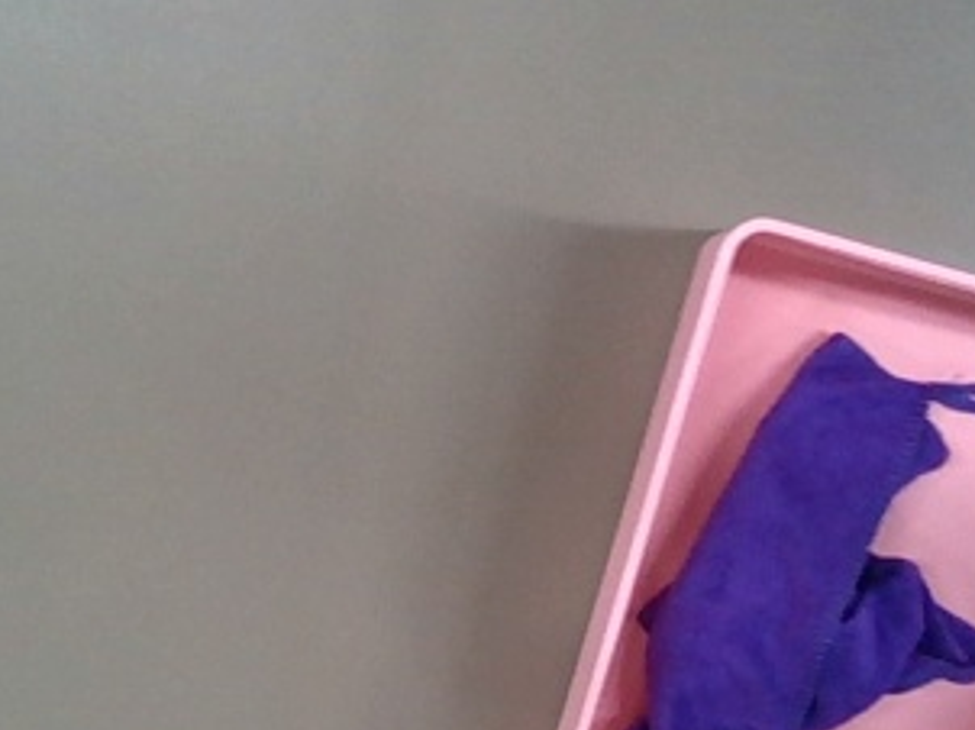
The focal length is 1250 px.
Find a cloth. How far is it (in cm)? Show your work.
Position in the image: (795, 586)
Edge pixels: (698, 538), (928, 682)
Size in pixels = √((928 − 698)² + (682 − 538)²) = 271 px
Physical size ≈ 11.7 cm
Depth = focal length × physical size ÷ size in pixels = 1250 × 11.7 ÷ 271 = 54.0 cm
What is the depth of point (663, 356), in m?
0.537
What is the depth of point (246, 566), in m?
0.567
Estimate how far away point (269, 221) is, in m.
0.528
